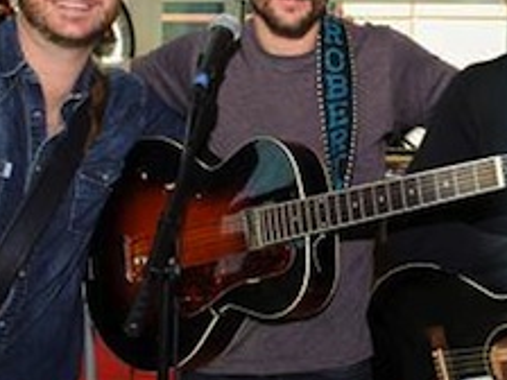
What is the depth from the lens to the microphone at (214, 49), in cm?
198.4
